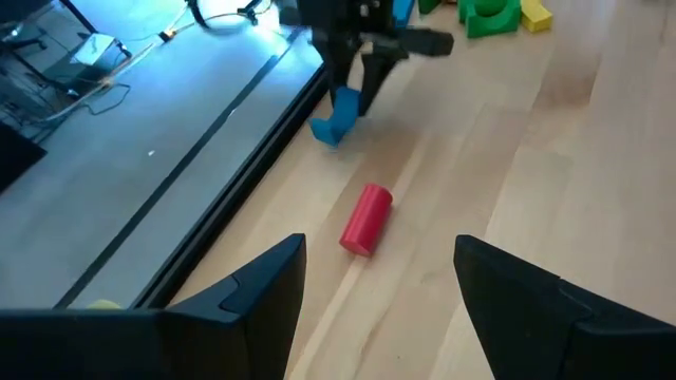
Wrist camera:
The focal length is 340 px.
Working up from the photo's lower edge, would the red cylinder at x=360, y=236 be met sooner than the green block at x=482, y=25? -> yes
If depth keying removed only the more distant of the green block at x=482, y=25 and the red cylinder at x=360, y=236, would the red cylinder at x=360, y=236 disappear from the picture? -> no
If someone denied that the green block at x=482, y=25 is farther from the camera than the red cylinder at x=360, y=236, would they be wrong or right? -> wrong
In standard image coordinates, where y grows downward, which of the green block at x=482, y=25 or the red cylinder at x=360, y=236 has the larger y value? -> the red cylinder
